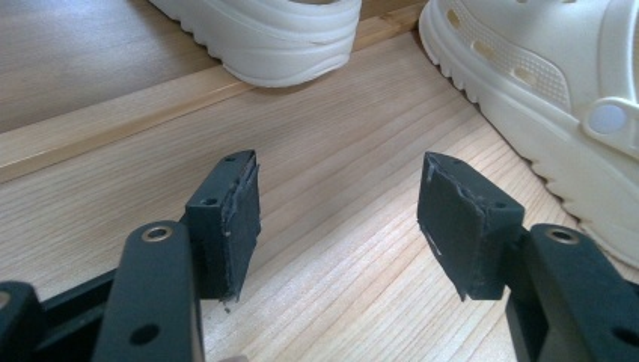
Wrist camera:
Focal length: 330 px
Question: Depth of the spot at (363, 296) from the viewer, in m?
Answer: 0.152

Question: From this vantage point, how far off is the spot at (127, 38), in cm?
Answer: 21.0

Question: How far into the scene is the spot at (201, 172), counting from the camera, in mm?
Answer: 170

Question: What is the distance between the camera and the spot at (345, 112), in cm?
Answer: 21.8

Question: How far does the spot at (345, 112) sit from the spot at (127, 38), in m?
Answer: 0.150

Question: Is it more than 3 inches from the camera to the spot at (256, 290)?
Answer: yes

